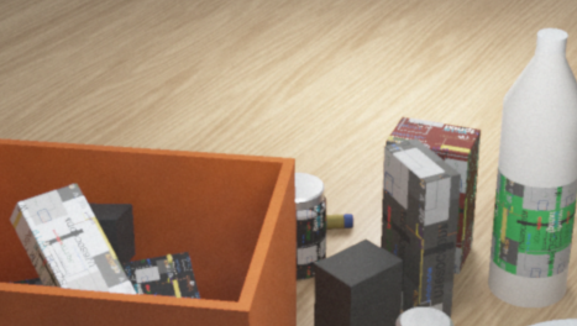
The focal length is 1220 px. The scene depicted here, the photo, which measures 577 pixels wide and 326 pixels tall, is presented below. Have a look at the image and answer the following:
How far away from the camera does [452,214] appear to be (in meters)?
1.281

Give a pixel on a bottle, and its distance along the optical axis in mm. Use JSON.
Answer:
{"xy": [538, 178], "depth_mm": 1286}

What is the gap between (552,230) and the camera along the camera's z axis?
1318mm

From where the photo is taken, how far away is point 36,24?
2098mm

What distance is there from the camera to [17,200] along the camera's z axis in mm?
1280

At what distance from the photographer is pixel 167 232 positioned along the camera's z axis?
127.1 cm

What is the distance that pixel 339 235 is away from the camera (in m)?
1.501

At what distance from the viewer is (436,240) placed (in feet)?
4.223

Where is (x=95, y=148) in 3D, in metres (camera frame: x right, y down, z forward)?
(-0.195, -0.014, 1.238)

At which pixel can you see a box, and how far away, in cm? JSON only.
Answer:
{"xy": [357, 299], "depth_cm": 124.7}

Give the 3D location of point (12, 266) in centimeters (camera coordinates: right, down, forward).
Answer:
(-29.9, 11.2, 132.3)

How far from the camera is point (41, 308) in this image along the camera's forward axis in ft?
3.359

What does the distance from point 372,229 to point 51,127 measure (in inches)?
20.69
